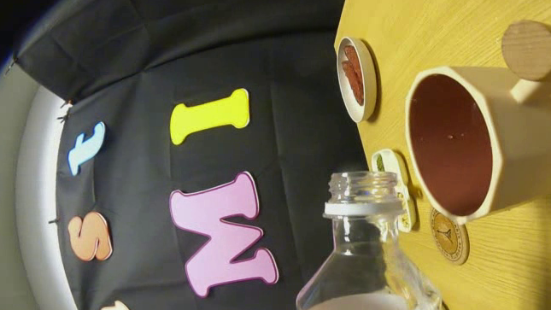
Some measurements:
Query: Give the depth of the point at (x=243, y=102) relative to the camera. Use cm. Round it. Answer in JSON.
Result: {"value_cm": 90}
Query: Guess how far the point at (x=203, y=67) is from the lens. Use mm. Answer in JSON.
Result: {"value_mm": 994}
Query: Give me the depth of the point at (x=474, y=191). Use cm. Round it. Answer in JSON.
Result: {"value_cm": 13}
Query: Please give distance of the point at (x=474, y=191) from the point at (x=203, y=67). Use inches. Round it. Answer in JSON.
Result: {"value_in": 41}
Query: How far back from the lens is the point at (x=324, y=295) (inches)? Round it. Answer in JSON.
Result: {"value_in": 4}
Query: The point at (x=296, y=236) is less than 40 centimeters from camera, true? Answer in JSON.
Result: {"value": false}
